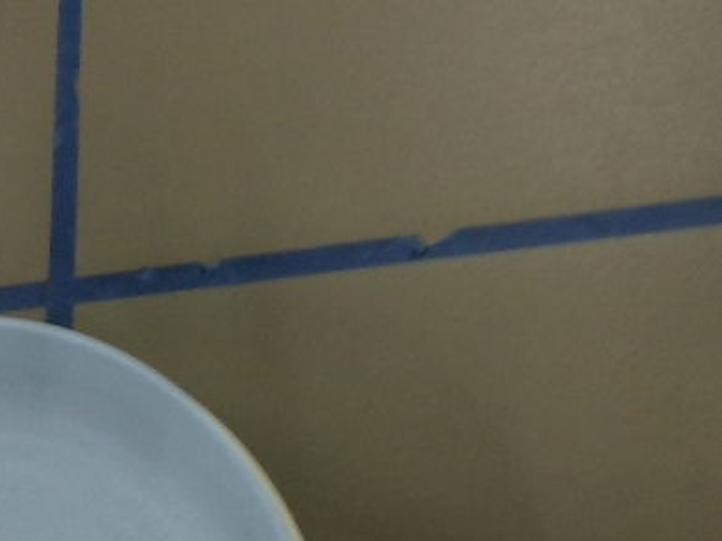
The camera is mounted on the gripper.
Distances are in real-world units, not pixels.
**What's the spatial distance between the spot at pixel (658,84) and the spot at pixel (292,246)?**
14 cm

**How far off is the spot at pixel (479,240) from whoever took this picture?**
28 cm

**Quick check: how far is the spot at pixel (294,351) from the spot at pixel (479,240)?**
7 cm

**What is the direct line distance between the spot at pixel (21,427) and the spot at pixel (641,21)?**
25 cm

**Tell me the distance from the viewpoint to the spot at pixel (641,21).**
30 cm

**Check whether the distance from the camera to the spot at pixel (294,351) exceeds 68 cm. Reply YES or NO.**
NO

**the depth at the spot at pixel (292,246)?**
29 cm

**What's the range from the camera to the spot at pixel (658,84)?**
29 cm

